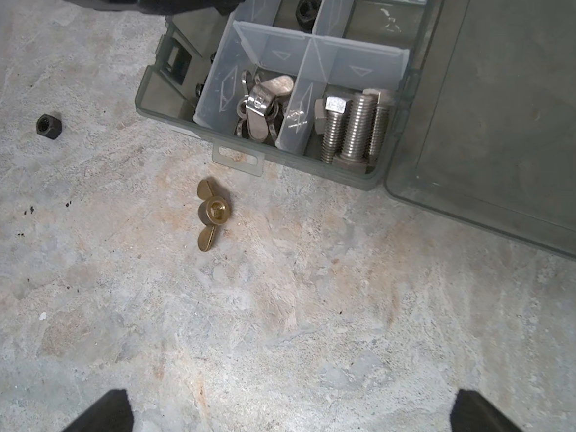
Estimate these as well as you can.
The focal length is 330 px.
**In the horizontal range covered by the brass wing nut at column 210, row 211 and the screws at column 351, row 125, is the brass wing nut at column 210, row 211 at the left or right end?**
Left.

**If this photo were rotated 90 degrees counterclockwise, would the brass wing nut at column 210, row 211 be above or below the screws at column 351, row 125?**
Below.

